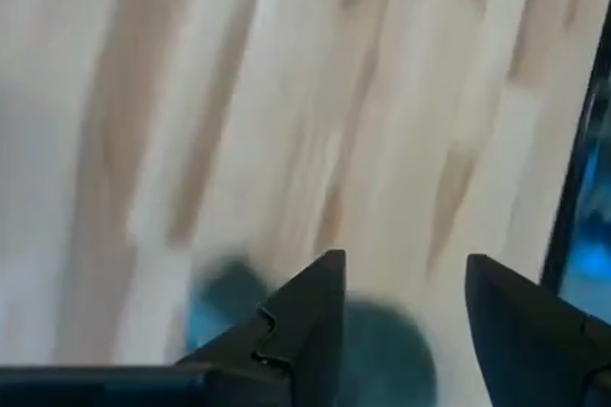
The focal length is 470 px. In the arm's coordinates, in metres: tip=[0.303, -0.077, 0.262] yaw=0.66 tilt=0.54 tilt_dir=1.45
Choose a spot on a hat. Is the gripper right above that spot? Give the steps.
Hat: pixel (386, 354)
Spot straight below the gripper: (254, 228)
Offset right in the image ≈ 0.100 m
Offset up in the image ≈ -0.101 m
Image right, in the arm's axes = (cos(yaw), sin(yaw)) = (cos(0.66), sin(0.66)) = (0.790, 0.613)
Image up, in the arm's axes = (-sin(yaw), cos(yaw)) = (-0.613, 0.790)
Move = offset right * image right + offset up * image up = 0.100 * (0.790, 0.613) + (-0.101) * (-0.613, 0.790) = (0.141, -0.018) m
New position = tip + move = (0.303, -0.077) + (0.141, -0.018) = (0.444, -0.095) m
Distance to move = sqrt(0.141^2 + (-0.018)^2) = 0.142 m
Lined up (within 0.02 m)? 0.142 >= 0.02, so no
